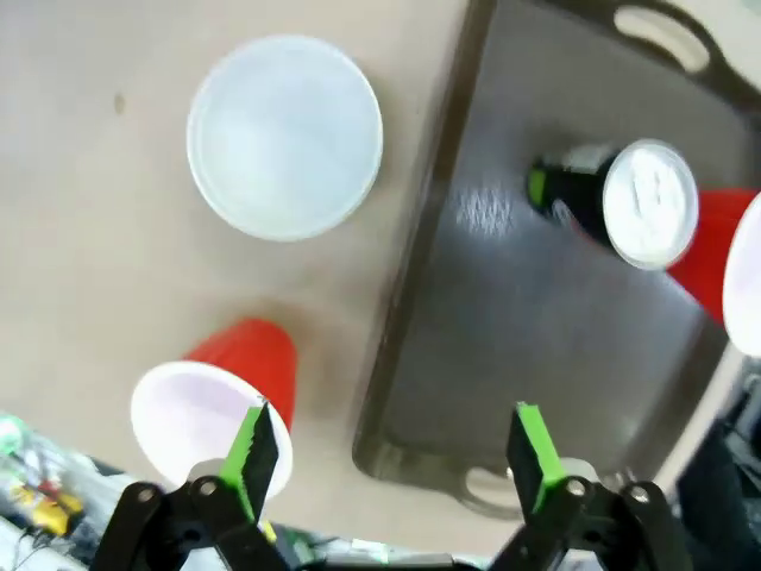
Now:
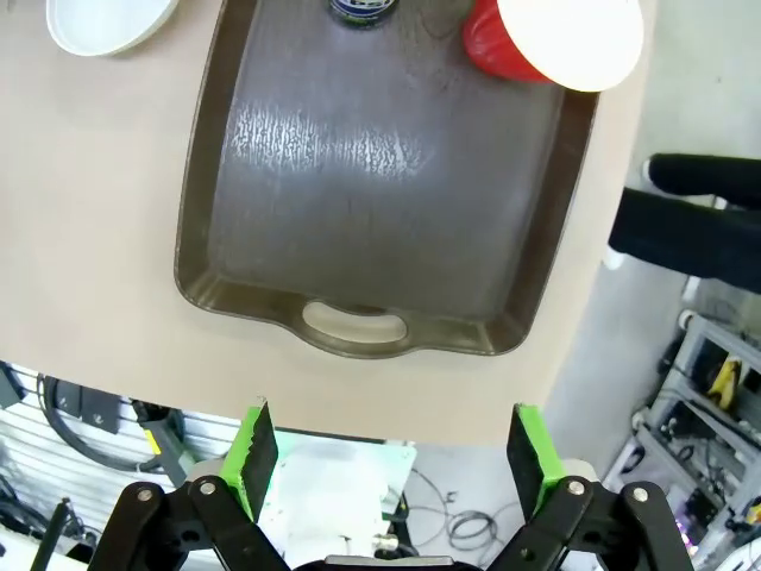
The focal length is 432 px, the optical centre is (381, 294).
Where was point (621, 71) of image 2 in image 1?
out of view
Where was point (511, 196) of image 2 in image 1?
[659, 378]
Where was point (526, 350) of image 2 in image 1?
hidden
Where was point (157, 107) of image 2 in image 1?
[333, 282]
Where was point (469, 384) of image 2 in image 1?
hidden
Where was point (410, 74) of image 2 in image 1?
[598, 271]
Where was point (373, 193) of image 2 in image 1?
[546, 381]
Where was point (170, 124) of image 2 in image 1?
[348, 302]
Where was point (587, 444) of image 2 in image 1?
hidden
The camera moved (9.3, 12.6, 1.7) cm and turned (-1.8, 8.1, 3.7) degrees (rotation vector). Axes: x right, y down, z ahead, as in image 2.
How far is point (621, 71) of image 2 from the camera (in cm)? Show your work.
Match in image 1: out of view, so can't triangulate
Estimated depth ~ 19.8 cm
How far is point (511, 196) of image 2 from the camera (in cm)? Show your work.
Match in image 1: (659, 378)
Lens distortion: too large to triangulate
Estimated depth ~ 33.2 cm
